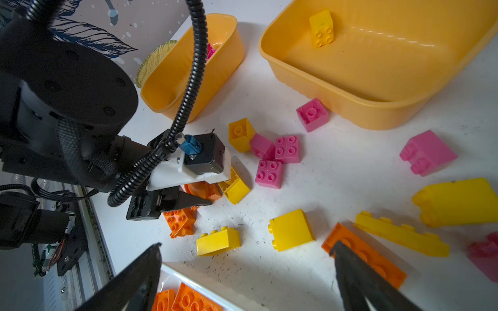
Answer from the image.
To shift the view from the yellow block at <426, 243> toward the yellow brick at <289, 228>, should the camera pan right or left?
Left.

In a mirrored copy of this image, which would be further right, the yellow brick at <289, 228> or the yellow block at <426, 243>?
The yellow brick.

